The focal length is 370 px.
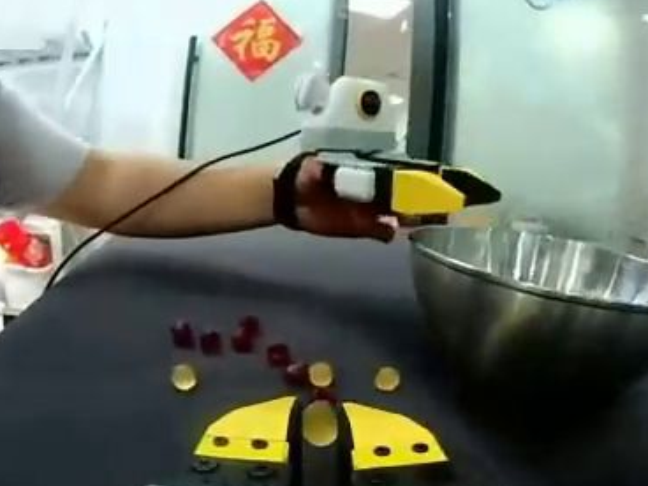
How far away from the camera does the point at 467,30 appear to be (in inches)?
30.36

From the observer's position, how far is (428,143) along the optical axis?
90.2 cm

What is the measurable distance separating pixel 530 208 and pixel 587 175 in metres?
0.15

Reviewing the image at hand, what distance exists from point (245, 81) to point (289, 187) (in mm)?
1651

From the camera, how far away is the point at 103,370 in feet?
0.63

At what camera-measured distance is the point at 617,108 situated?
42.2 centimetres

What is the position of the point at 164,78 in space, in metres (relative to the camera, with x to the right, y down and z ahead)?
(-0.849, -0.871, 1.713)

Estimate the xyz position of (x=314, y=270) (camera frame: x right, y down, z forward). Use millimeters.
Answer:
(-12, 34, 462)

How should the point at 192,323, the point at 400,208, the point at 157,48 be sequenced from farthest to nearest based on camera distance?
the point at 157,48
the point at 192,323
the point at 400,208

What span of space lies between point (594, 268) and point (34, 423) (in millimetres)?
375

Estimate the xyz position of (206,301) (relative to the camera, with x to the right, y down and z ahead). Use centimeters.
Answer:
(-10.7, 5.5, 32.7)

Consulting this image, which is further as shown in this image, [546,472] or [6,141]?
[6,141]

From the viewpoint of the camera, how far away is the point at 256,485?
0.212ft

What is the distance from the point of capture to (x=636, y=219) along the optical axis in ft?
1.35

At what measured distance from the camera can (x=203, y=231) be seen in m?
0.39

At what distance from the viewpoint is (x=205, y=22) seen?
166.6 cm

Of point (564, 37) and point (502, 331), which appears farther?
point (564, 37)

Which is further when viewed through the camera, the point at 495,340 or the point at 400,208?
the point at 400,208

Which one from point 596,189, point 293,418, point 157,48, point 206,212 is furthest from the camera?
point 157,48

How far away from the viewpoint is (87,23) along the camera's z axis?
1567 mm

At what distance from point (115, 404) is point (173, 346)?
0.255ft

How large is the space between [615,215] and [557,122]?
208mm

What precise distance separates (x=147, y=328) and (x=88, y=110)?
2022mm
